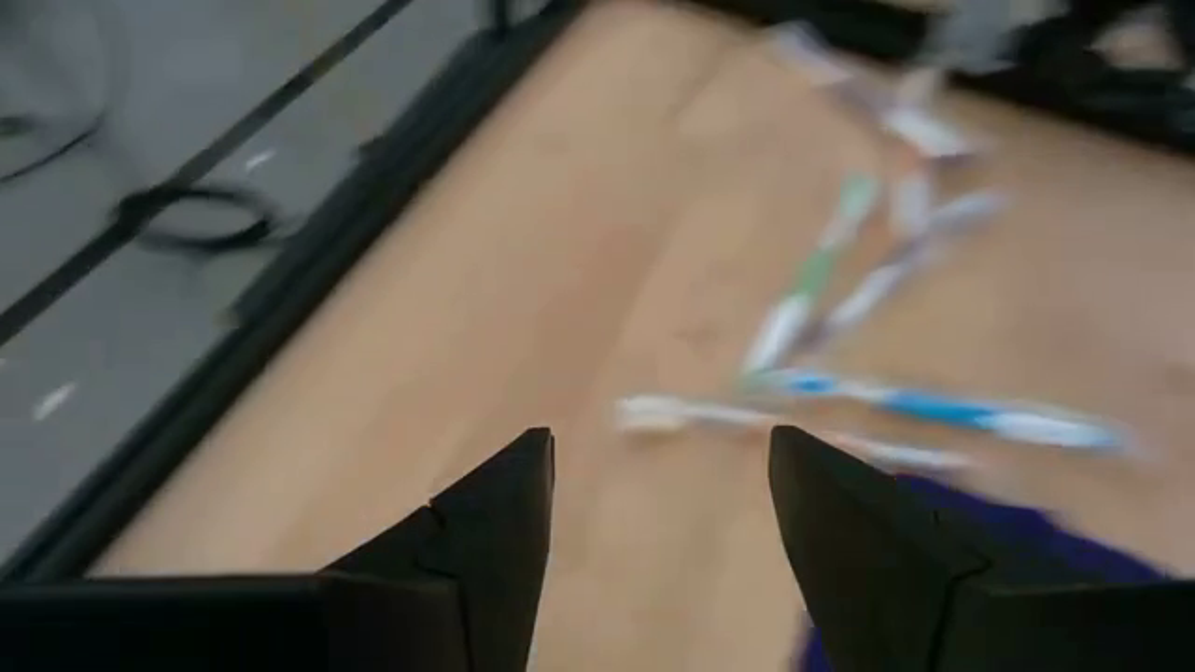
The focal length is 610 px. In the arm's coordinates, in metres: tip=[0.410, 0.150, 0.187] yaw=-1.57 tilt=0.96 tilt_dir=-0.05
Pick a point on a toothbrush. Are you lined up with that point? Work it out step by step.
Toothbrush: pixel (1027, 422)
Going straight down, the gripper lands at: (599, 631)
Gap right in the image ~ 0.229 m
Gap up in the image ~ 0.101 m
Image right, in the arm's axes = (cos(yaw), sin(yaw)) = (cos(-1.57), sin(-1.57)) = (0.001, -1.000)
Image up, in the arm's axes = (-sin(yaw), cos(yaw)) = (1.000, 0.001)
Move = gap right * image right + gap up * image up = 0.229 * (0.001, -1.000) + 0.101 * (1.000, 0.001) = (0.101, -0.229) m
New position = tip + move = (0.410, 0.150) + (0.101, -0.229) = (0.511, -0.079) m
Length of the move = sqrt(0.101**2 + (-0.229)**2) = 0.250 m
Lined up (within 0.02 m)? 0.250 >= 0.02, so no
